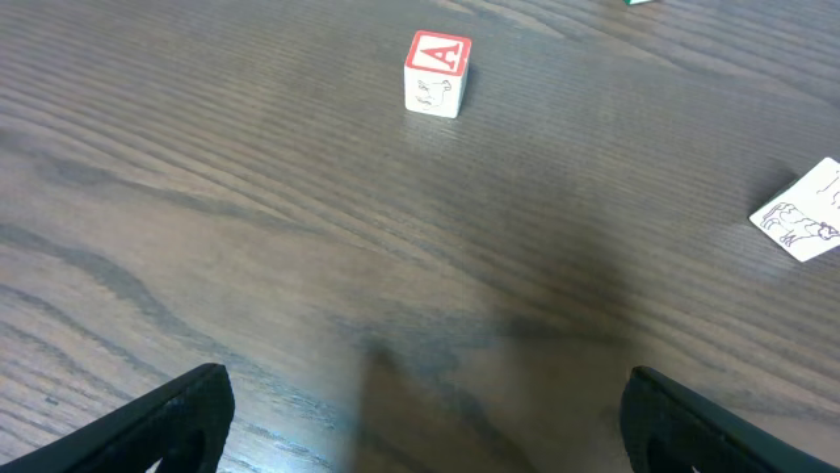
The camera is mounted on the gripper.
The range from the camera to the red-outlined block is 22.0 cm.
The breadth of the red-outlined block is about 3.0 cm.
